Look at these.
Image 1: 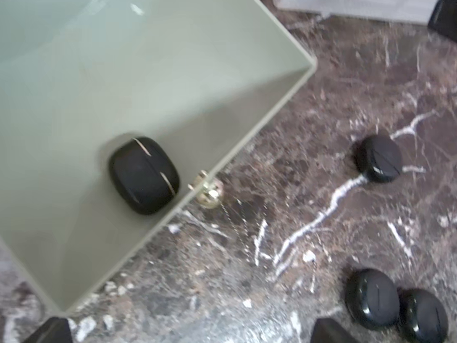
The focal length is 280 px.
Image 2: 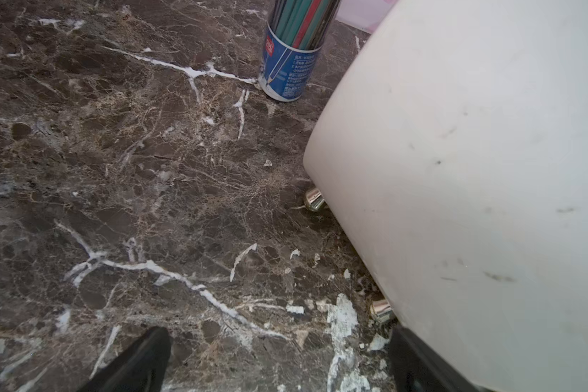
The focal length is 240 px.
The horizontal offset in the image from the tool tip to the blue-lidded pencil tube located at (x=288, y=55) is 11 mm right.
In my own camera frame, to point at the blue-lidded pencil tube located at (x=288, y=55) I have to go up.
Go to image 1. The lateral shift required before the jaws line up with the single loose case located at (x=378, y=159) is 191 mm right.
